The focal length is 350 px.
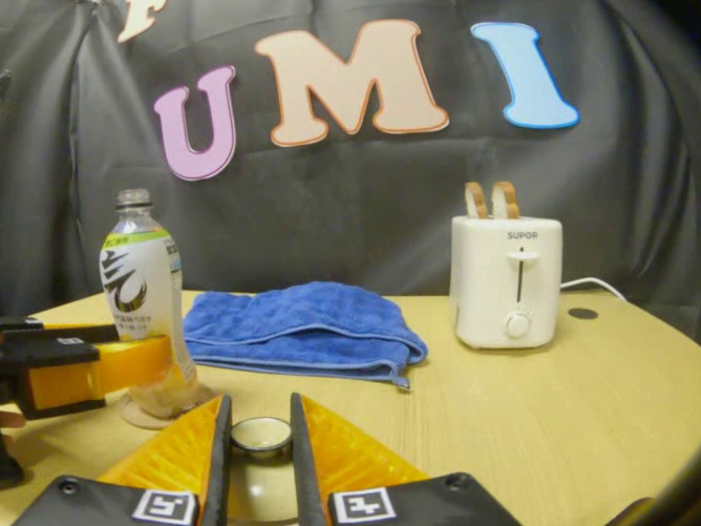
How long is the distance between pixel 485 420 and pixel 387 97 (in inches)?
25.44

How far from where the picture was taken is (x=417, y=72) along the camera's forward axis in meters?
0.591

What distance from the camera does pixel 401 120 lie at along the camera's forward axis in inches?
24.44

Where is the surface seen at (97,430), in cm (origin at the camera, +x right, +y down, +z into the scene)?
(-19.7, 16.3, 18.6)

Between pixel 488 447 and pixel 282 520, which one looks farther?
pixel 488 447

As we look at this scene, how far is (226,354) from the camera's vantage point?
34.7 cm

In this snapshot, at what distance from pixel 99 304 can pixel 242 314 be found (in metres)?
0.419

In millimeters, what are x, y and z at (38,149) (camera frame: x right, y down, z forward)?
(-968, -438, 673)

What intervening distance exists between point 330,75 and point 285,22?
22.8 centimetres

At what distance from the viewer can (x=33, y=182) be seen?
67.2 centimetres

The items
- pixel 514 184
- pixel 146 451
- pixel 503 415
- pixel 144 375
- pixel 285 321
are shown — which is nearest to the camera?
pixel 146 451

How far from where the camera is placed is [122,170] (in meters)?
0.766

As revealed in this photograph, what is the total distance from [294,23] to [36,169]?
92.9 centimetres

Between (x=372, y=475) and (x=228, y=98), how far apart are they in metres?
0.841

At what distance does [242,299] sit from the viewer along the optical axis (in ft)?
1.625

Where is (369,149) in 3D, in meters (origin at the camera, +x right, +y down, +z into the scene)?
(0.049, -0.257, 0.648)

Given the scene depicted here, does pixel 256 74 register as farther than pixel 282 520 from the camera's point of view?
Yes

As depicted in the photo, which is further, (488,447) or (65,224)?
(65,224)

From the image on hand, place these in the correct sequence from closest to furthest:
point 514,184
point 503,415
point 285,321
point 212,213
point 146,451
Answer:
point 146,451 → point 503,415 → point 285,321 → point 514,184 → point 212,213

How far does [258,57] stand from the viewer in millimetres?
647

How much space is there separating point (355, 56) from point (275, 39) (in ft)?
0.693

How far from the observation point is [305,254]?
72.0cm

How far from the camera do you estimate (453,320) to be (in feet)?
1.484
